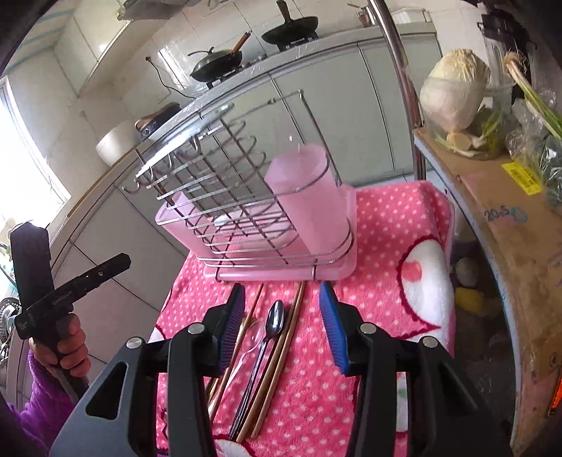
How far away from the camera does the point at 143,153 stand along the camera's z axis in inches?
38.22

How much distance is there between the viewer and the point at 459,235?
17.23 inches

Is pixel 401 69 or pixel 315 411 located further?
pixel 401 69

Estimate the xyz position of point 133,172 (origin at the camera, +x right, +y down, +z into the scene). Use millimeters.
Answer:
(-773, -310, 906)

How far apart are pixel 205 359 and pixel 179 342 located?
0.039ft

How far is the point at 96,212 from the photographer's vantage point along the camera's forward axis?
693mm

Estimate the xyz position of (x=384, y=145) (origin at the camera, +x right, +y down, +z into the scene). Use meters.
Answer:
(0.491, -0.415, 0.903)

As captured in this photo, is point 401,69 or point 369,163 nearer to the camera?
point 401,69

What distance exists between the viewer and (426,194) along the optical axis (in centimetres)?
29.4

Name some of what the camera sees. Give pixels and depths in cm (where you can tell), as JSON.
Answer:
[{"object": "pink cloth", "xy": [386, 225], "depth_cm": 29.8}, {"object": "window", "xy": [21, 169]}, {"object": "cupboard doors", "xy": [337, 116], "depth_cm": 84.1}, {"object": "wire rack", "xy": [225, 197]}]

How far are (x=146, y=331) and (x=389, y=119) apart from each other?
4.941 feet

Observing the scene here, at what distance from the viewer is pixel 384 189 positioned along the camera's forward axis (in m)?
0.33

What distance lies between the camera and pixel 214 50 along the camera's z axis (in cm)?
101.4

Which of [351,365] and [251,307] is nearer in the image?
[351,365]

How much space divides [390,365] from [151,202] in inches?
47.83

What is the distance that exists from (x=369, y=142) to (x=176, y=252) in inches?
45.79

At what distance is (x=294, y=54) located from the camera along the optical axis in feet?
2.13

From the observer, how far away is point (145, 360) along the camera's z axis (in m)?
0.06
